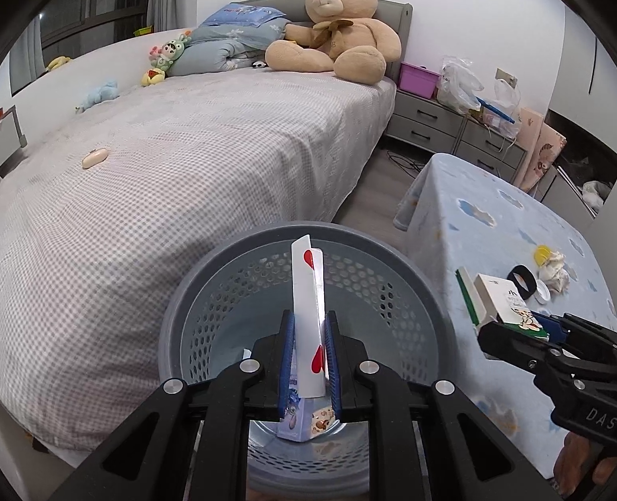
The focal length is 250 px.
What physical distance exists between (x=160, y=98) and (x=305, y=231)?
0.71 meters

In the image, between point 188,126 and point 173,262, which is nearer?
point 173,262

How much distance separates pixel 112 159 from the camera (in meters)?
0.27

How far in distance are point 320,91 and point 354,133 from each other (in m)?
0.17

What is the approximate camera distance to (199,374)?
20.2 centimetres

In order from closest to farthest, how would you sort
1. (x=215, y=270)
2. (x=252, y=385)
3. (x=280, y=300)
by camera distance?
(x=252, y=385) < (x=215, y=270) < (x=280, y=300)

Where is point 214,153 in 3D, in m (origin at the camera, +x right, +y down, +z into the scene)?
(-0.118, -0.124, 0.278)

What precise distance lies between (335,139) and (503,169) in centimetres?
138.0

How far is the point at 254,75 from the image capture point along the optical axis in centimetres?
79.5

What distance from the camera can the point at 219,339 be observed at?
0.27 metres

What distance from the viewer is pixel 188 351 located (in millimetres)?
192

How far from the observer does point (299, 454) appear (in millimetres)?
267

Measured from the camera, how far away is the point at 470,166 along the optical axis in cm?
51.1

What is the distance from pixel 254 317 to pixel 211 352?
3.46 inches

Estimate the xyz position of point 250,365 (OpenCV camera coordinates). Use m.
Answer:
(-0.020, 0.039, 0.076)

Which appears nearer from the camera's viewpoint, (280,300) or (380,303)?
(380,303)

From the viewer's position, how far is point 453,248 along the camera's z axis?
0.956ft

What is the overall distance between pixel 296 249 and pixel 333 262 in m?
0.15

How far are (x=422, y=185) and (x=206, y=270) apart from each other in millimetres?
555

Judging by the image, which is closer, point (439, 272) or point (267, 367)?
point (267, 367)

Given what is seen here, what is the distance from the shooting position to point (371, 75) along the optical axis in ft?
2.60

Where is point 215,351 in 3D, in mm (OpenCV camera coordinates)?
(-109, 116, 254)

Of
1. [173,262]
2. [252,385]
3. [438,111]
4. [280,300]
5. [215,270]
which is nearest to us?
[252,385]
